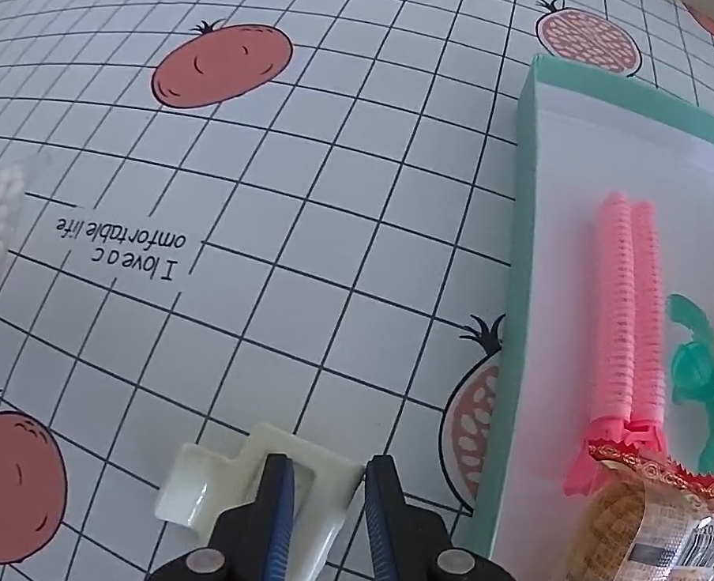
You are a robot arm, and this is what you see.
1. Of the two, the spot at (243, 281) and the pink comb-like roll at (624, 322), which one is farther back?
The spot at (243, 281).
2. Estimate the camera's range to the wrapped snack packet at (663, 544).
8.8 cm.
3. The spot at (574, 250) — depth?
17.2 cm.
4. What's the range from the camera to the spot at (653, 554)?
8.8 cm.
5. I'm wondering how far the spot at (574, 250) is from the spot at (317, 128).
11.5 cm.
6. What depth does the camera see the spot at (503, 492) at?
11.5 cm.
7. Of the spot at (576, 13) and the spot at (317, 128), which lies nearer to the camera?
The spot at (317, 128).
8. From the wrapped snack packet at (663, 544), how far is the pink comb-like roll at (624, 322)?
7.1 cm.
